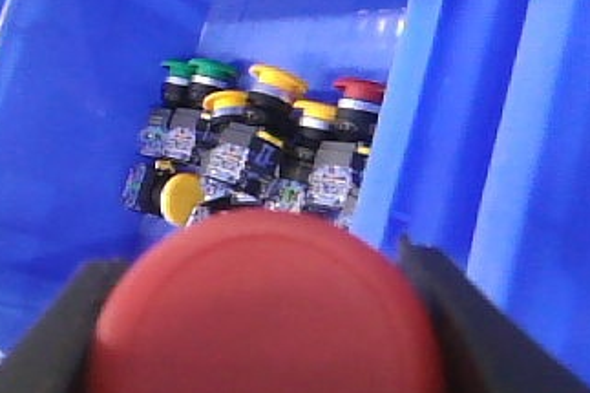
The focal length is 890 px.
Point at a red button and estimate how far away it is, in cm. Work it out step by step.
Position in the image: (269, 386)
Edge pixels: (90, 371), (441, 371)
Span in the image = 441 - 90 = 351 px
Actual span: about 3.6 cm
Distance from the camera = focal length * actual span / span in the image = 890 * 3.6 / 351 = 9.1 cm
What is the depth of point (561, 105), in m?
0.248
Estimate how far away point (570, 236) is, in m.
0.248
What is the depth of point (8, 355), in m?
0.089
